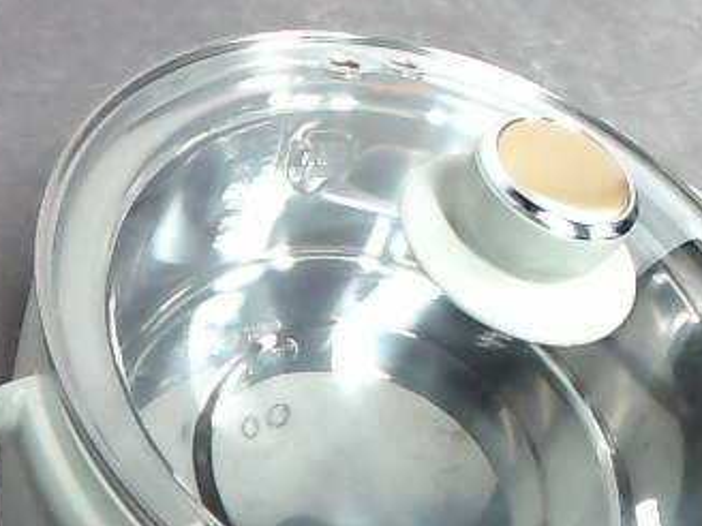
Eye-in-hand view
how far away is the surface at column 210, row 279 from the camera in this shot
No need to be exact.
34 cm
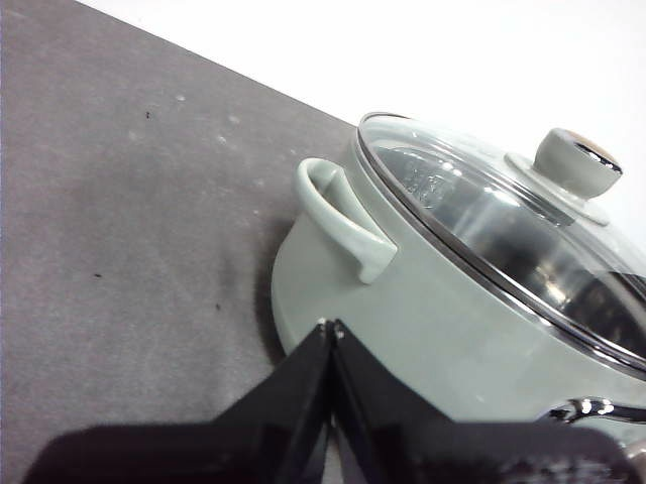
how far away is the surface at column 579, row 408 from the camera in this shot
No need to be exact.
19 cm
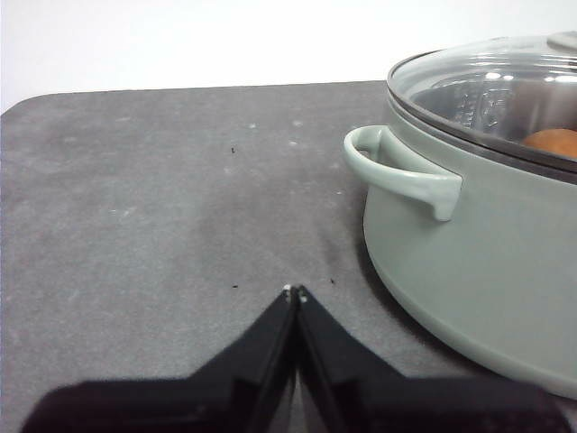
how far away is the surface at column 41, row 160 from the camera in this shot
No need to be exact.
49 cm
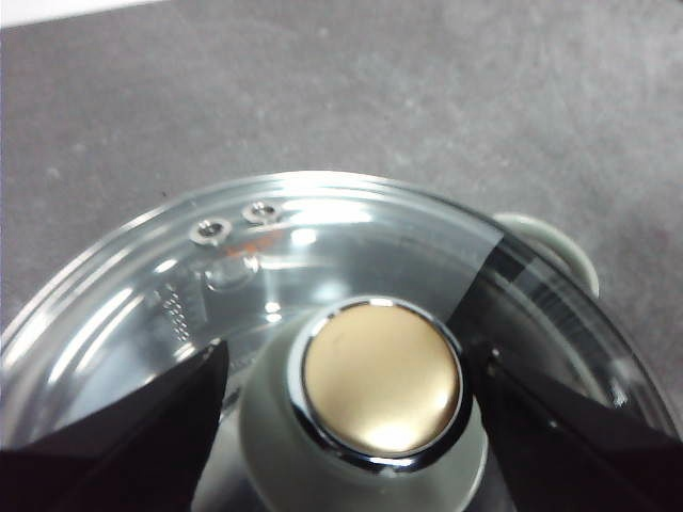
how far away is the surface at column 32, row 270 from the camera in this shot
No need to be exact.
34 cm
